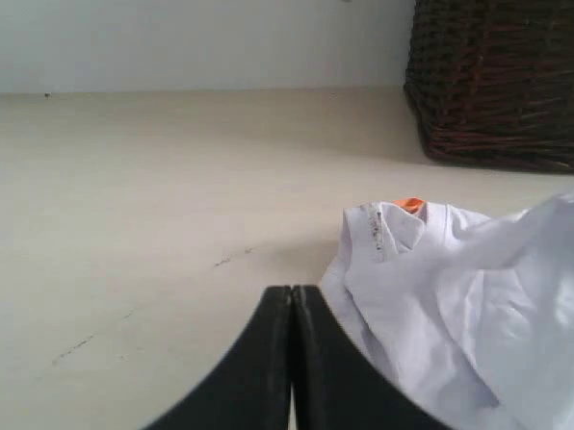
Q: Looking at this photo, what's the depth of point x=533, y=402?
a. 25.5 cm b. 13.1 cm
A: a
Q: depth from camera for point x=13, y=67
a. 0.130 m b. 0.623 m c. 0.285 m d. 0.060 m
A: b
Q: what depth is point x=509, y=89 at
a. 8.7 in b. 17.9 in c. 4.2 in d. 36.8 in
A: b
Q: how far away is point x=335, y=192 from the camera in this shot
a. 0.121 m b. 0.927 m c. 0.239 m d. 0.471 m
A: d
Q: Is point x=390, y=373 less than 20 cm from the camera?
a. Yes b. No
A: b
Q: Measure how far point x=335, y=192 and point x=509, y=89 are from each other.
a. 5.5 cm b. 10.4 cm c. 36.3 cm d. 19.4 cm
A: d
